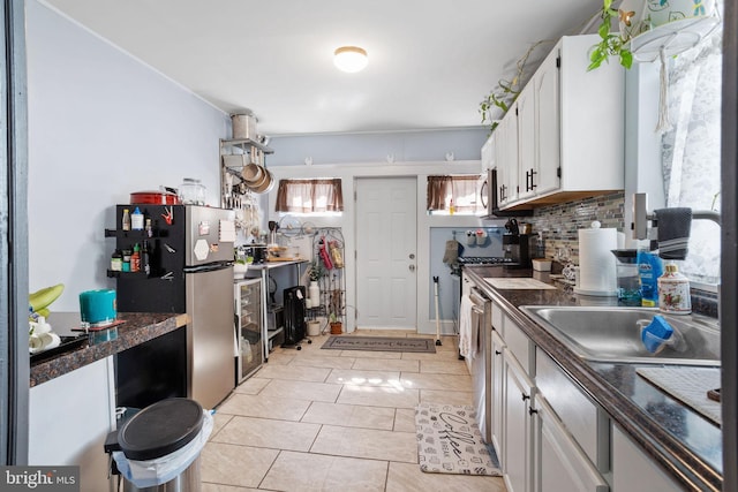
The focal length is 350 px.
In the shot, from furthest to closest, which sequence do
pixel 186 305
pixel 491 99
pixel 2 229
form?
1. pixel 491 99
2. pixel 186 305
3. pixel 2 229

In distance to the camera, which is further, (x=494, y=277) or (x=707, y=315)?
(x=494, y=277)

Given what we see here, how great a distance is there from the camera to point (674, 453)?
52 centimetres

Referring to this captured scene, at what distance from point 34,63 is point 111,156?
0.64 meters

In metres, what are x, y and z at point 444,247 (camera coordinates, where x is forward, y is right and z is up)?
(4.46, 0.96, -0.01)

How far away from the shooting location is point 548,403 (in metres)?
1.11

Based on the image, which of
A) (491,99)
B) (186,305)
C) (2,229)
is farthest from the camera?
(491,99)

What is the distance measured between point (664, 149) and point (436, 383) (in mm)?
2273

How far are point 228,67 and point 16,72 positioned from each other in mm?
2605

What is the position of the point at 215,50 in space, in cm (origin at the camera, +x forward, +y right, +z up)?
(255, -112, 142)

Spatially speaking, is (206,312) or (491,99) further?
(491,99)

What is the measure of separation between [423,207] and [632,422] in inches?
154

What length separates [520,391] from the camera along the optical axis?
54.8 inches

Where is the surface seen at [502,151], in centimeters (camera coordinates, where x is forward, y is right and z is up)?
(309, 117, 83)

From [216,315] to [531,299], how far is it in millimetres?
2147

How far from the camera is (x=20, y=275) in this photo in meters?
0.56

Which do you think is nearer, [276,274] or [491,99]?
[491,99]

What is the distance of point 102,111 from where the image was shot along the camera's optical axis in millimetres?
2396

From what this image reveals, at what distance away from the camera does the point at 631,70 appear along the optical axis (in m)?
1.74

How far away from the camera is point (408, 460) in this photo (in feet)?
6.57

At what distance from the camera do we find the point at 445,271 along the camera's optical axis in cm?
446

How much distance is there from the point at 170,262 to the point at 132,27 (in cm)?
154

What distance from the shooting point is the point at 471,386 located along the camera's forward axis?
2.94m
